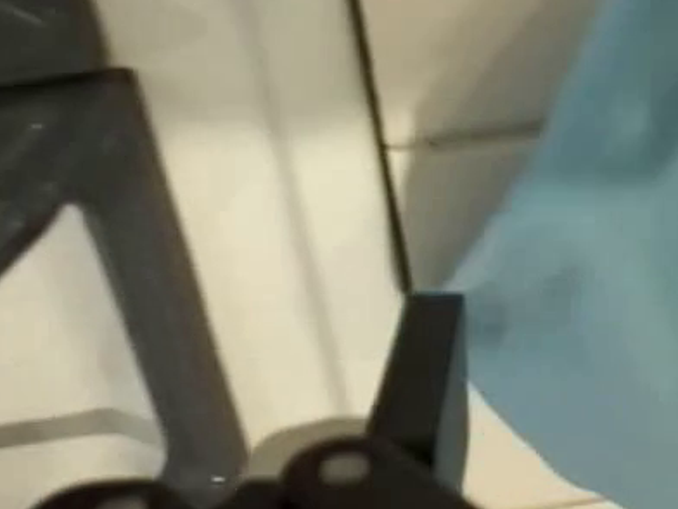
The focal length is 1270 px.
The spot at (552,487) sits 32.4 centimetres from the camera.
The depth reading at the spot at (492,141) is 25.8 centimetres.
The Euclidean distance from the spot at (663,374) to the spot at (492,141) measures 6.0 centimetres.
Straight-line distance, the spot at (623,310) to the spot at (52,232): 12.7 centimetres.
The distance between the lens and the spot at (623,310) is 22.6 centimetres.
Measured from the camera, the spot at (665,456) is 24.5 centimetres away.
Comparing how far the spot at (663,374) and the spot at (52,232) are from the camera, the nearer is the spot at (663,374).
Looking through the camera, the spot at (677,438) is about 24.2 centimetres away.
